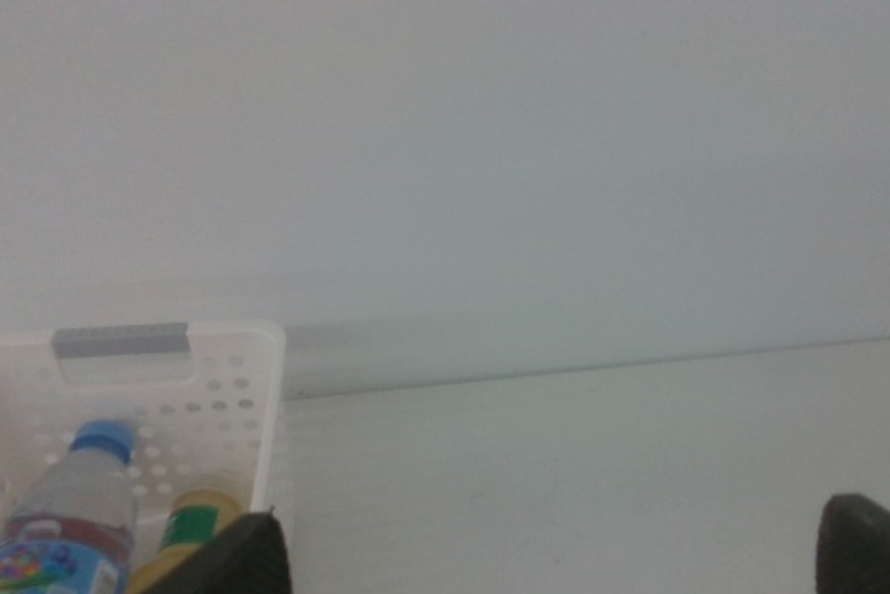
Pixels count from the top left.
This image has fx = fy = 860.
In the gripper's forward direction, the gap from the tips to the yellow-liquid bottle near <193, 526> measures 33.2 centimeters.
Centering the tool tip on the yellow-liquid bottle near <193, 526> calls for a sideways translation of 19.7 centimeters to the left.
